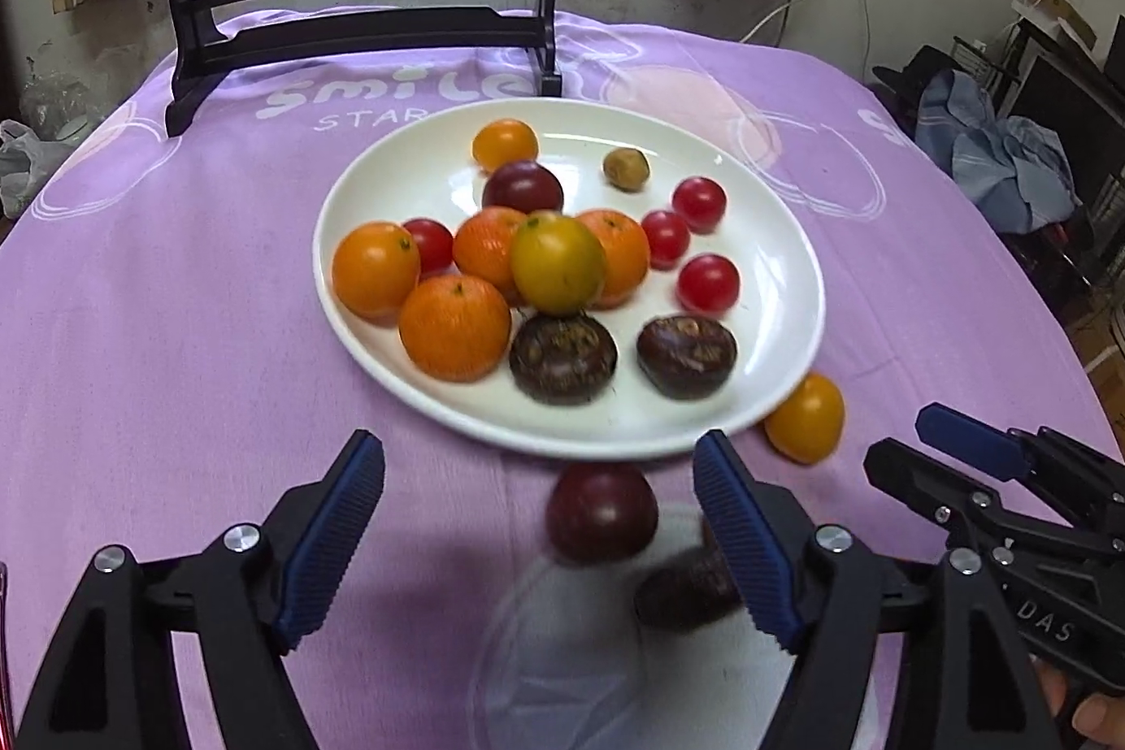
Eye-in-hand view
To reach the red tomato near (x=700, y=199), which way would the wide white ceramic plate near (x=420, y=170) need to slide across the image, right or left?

Right

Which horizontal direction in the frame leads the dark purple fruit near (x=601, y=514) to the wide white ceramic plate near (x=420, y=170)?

Left

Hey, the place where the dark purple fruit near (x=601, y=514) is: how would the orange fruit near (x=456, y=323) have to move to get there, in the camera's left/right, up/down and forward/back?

5 centimeters right; 6 centimeters down; 4 centimeters back

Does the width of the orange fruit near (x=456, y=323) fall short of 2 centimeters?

No

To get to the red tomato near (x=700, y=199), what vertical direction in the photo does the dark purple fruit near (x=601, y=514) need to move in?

Up

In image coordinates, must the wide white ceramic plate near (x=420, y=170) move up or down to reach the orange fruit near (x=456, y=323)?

Down

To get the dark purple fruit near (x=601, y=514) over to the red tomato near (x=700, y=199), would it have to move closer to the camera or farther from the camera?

Farther

